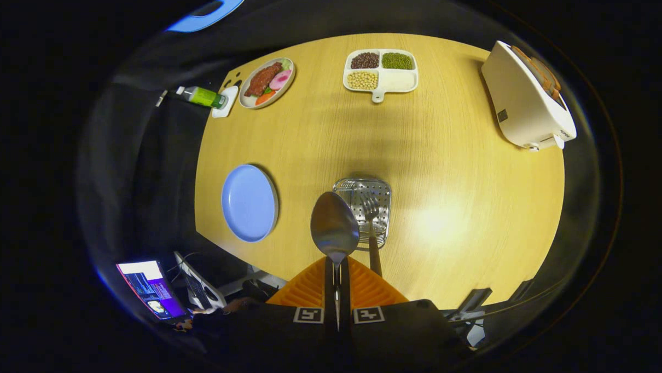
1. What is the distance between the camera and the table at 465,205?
Depth: 23.5 cm.
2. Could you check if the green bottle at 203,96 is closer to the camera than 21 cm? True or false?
False
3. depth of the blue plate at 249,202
42.4 cm, roughly.
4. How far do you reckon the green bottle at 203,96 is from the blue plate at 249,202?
Best guess: 44.3 cm.
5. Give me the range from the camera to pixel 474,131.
I'd say 22.7 cm.
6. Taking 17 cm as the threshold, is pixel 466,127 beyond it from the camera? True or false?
True
